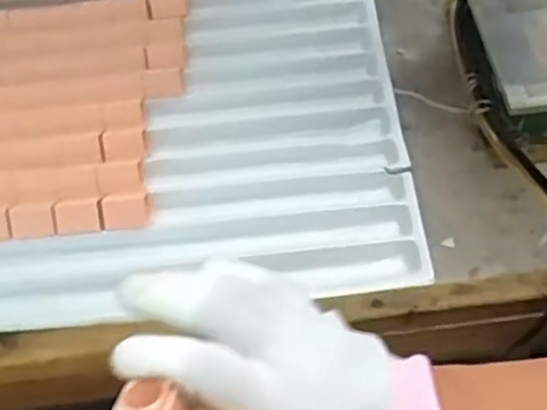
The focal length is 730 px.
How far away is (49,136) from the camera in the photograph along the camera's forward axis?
0.56m

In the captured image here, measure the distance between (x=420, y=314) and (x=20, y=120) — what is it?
13.17 inches

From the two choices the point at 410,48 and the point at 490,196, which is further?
the point at 410,48

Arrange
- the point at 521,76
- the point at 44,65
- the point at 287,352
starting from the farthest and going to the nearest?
the point at 44,65 > the point at 521,76 > the point at 287,352

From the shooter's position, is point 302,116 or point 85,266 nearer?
point 85,266

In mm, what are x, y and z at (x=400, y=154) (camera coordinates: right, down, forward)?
(94, -37, 540)

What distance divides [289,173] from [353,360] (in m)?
0.24

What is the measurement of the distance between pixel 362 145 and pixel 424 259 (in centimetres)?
10.6

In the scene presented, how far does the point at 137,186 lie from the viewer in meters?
0.53

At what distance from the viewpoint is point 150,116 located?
56.2 cm

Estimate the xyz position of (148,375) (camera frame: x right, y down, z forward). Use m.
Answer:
(-0.051, 0.069, 0.303)

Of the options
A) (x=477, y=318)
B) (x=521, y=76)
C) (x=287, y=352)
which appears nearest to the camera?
(x=287, y=352)

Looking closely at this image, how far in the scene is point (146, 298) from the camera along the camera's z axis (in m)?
0.31

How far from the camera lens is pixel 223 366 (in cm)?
30.3

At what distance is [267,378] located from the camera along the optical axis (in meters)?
0.30

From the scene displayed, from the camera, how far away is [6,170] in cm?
54.2

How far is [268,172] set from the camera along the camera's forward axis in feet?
1.78

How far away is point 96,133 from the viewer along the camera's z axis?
55.5cm

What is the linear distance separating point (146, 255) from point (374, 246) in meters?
0.16

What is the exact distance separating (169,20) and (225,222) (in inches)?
7.94

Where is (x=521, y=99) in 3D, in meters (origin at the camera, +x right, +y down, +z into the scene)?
(0.175, -0.075, 0.512)

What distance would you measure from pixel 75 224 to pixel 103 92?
0.12 meters
